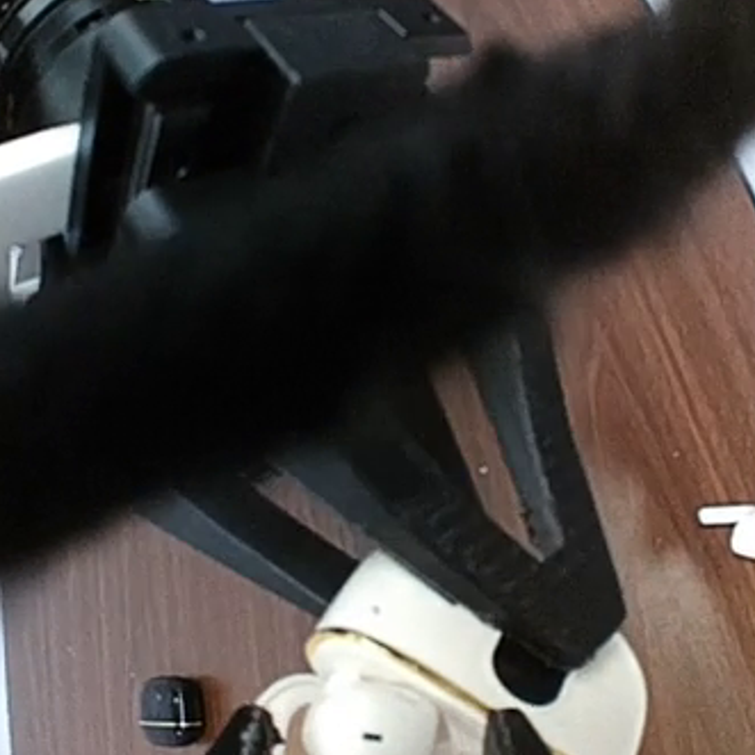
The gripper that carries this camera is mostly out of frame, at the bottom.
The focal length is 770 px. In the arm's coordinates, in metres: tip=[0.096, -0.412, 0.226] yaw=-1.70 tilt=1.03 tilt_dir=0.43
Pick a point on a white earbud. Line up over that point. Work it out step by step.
White earbud: pixel (368, 733)
Going straight down, the gripper lands at: (379, 742)
Offset right in the image ≈ -0.001 m
Offset up in the image ≈ 0.002 m
Image right, in the arm's axes = (cos(yaw), sin(yaw)) = (cos(-1.70), sin(-1.70)) = (-0.129, -0.992)
Image up, in the arm's axes = (-sin(yaw), cos(yaw)) = (0.992, -0.129)
Move = offset right × image right + offset up × image up = -0.001 × (-0.129, -0.992) + 0.002 × (0.992, -0.129) = (0.002, 0.001) m
New position = tip + move = (0.096, -0.412) + (0.002, 0.001) = (0.098, -0.411) m
Length of the move = √(0.002² + 0.001²) = 0.002 m
Lined up already (within 0.02 m)? 0.002 < 0.02, so yes
